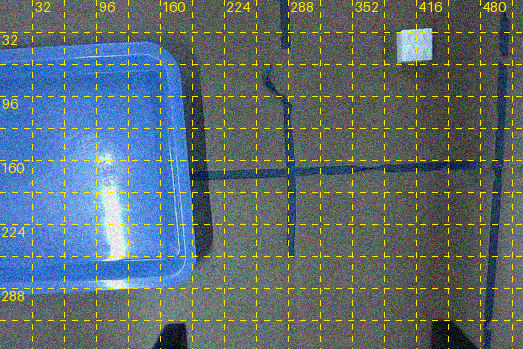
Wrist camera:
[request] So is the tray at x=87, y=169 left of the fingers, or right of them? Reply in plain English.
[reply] Left, judging by the image.
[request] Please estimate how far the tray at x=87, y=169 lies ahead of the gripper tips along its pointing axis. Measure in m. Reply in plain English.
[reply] About 0.304 metres, forward only.
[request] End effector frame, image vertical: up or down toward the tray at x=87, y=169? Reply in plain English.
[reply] Camera frame says up.
